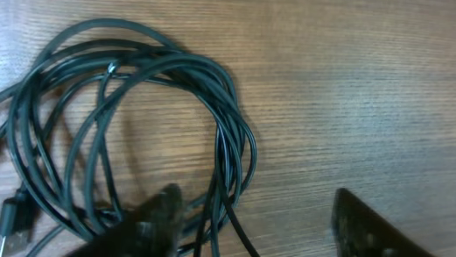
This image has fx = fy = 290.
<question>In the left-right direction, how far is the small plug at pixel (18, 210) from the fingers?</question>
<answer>114mm to the left.</answer>
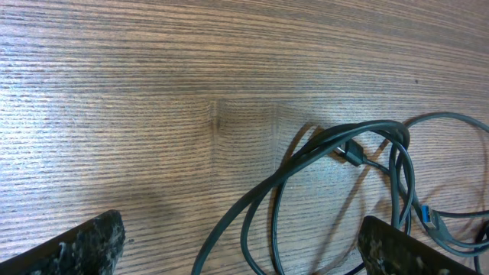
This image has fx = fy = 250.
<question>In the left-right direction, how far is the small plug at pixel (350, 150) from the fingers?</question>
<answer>69mm to the right.</answer>
